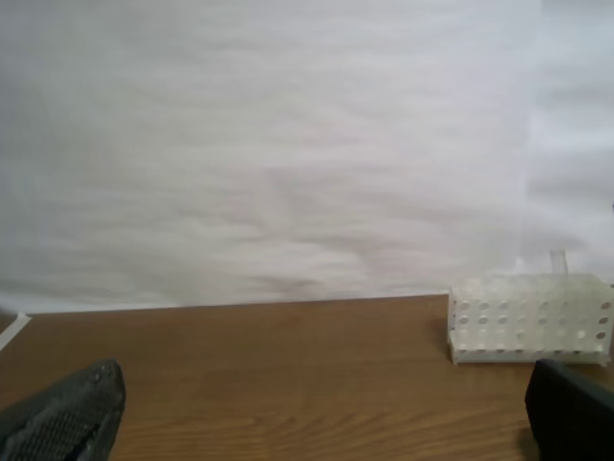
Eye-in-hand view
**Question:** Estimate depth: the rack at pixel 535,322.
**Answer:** Maybe 476 mm.

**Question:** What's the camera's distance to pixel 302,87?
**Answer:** It's 598 mm away.

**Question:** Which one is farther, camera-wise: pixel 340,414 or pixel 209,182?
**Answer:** The farther one is pixel 209,182.

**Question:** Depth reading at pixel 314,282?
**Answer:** 687 mm.

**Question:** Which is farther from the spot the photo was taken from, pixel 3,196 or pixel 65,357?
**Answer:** Pixel 3,196 is further.

